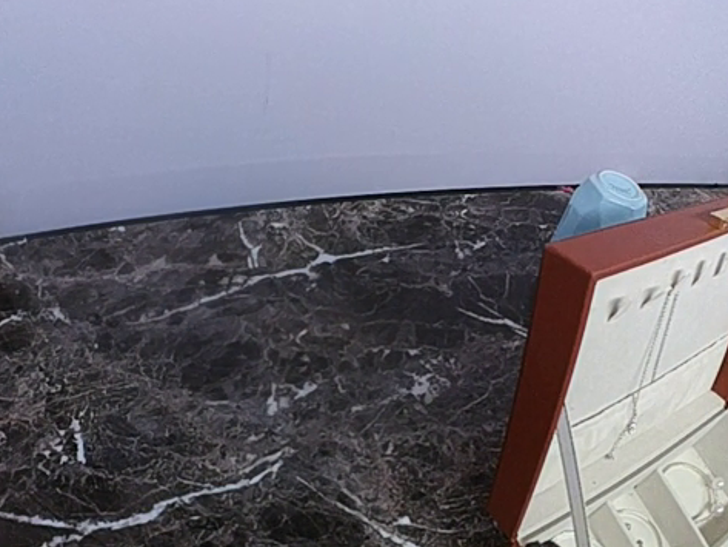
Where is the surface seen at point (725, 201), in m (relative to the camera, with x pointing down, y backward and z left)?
(-0.043, -0.251, -0.206)

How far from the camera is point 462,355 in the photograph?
43.2 cm

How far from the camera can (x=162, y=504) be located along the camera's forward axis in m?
0.310

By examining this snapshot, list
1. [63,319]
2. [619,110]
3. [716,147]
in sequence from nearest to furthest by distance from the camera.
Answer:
[63,319]
[619,110]
[716,147]

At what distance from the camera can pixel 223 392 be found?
1.253 ft

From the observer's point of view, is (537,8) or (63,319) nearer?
(63,319)

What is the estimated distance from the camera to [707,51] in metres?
0.586

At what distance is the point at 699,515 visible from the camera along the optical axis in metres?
0.327

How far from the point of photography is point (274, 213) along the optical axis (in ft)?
1.784

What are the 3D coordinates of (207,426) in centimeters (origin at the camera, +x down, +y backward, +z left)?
(11.0, -35.8, 11.3)

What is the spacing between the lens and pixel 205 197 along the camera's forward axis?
1.812 feet

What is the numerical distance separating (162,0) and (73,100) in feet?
0.427

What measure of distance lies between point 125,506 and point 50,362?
15.0cm

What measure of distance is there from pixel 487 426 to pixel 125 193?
0.423 m

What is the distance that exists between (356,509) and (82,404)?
22.0cm

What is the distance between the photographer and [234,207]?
547 millimetres

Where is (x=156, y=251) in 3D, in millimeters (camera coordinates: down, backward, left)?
(-22, -484, 200)

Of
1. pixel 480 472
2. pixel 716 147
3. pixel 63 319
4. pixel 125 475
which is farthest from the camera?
pixel 716 147

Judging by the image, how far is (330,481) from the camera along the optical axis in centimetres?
34.0

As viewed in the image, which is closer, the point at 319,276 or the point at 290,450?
the point at 290,450

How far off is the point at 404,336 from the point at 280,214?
0.636 ft

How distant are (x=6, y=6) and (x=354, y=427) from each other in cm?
46.6

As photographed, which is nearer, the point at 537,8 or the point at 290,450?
the point at 290,450
